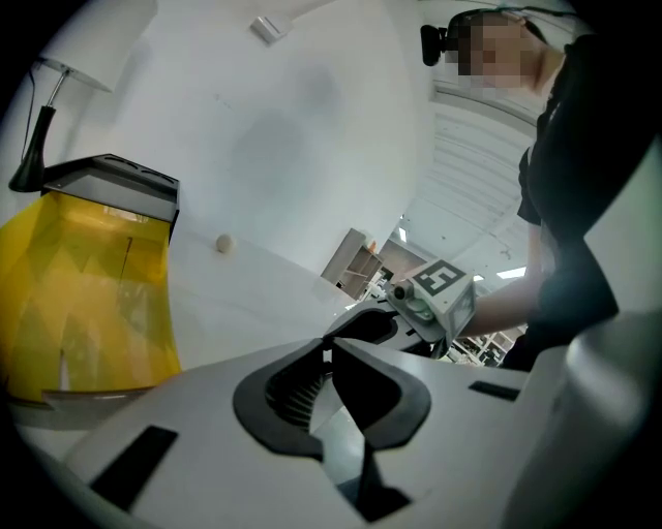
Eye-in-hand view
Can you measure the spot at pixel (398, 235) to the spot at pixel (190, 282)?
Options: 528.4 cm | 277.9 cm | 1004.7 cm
528.4 cm
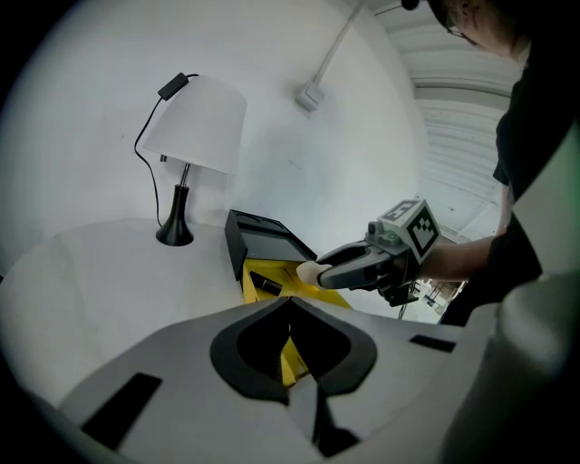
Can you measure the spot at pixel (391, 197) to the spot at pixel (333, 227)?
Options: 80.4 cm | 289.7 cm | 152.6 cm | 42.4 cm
80.4 cm
